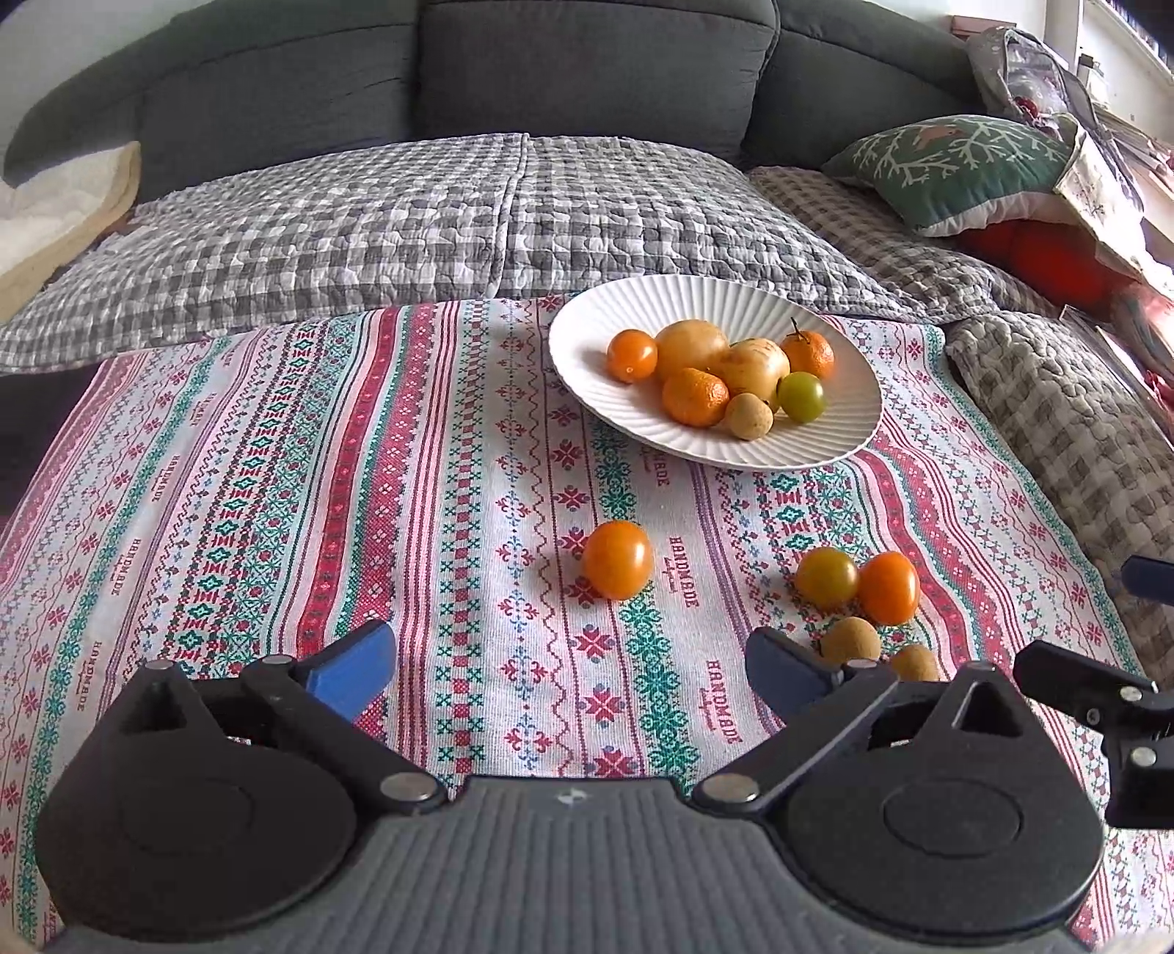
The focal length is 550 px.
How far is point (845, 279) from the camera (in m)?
0.422
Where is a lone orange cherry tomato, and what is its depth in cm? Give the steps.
Position in the image: (618, 559)
Edge pixels: (617, 519), (617, 601)
Apparent size = 601 - 519 = 82 px
Real size ≈ 3.6 cm
Distance from the camera = focal length * real size / apparent size = 550 * 3.6 / 82 = 24.1 cm
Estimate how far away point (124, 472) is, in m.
0.292
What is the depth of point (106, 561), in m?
0.241
